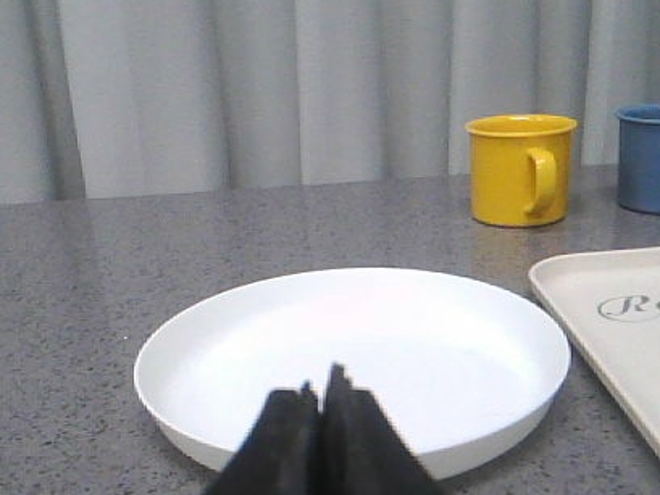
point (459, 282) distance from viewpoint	41.1 centimeters
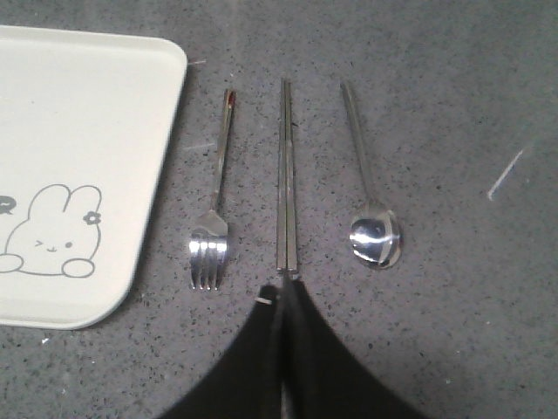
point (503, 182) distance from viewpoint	33.8 centimeters
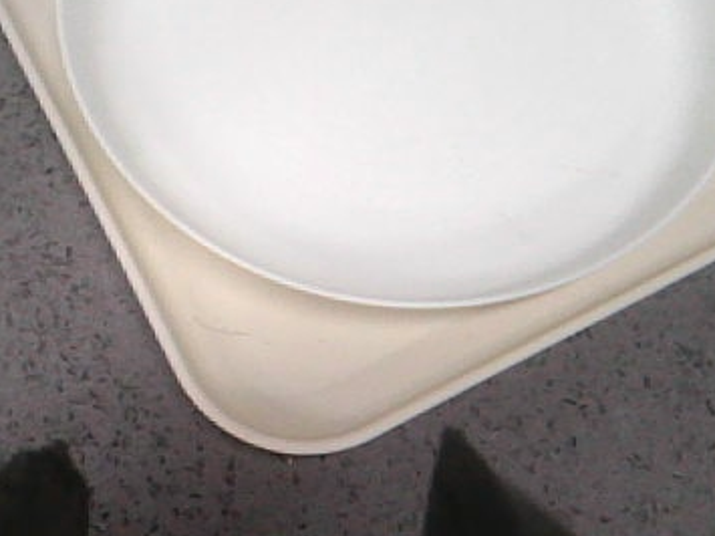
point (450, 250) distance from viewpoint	25.9 centimeters
